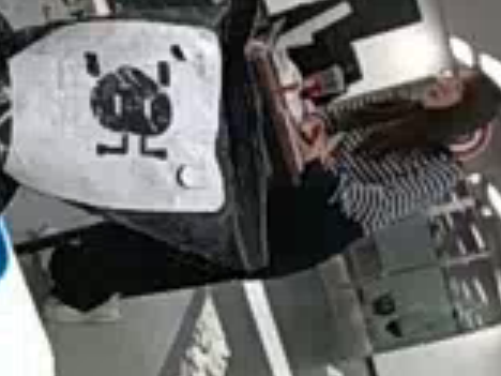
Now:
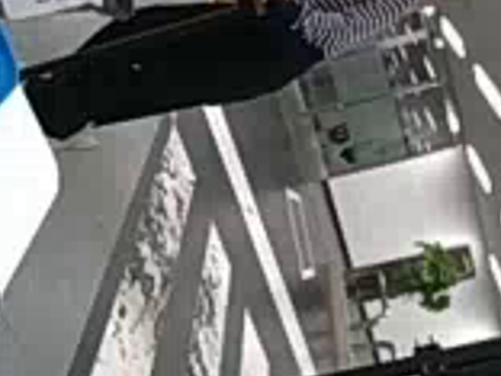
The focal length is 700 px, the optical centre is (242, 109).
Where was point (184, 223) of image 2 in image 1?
out of view
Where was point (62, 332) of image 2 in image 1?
out of view
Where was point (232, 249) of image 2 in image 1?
out of view
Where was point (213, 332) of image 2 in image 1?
out of view
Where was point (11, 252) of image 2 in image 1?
out of view
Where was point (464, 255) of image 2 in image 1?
out of view
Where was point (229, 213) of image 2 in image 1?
out of view
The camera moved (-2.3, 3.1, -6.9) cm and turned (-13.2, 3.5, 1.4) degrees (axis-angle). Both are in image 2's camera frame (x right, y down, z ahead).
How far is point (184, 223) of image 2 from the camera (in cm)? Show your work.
Match in image 1: out of view, so can't triangulate
Estimated depth ~ 388.6 cm
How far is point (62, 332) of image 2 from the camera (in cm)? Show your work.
Match in image 1: out of view, so can't triangulate
Estimated depth ~ 229.0 cm
